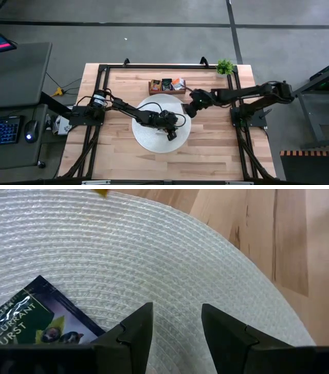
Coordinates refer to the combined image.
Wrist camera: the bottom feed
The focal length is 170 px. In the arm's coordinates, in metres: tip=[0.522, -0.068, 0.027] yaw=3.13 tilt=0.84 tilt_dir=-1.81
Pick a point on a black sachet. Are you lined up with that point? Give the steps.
Black sachet: pixel (35, 319)
Where the gripper would land if it went straight down: (176, 316)
Offset right in the picture ~ -0.087 m
Offset up in the picture ~ -0.008 m
Picture right, in the arm's axes = (cos(yaw), sin(yaw)) = (cos(3.13), sin(3.13)) = (-1.000, 0.012)
Picture up, in the arm's axes = (-sin(yaw), cos(yaw)) = (-0.012, -1.000)
Move = offset right * picture right + offset up * picture up = -0.087 * (-1.000, 0.012) + (-0.008) * (-0.012, -1.000) = (0.087, 0.007) m
Target = tip + move = (0.522, -0.068) + (0.087, 0.007) = (0.609, -0.061) m
Distance to move = sqrt(0.087**2 + 0.007**2) = 0.087 m
Lined up (within 0.02 m)? 0.087 >= 0.02, so no
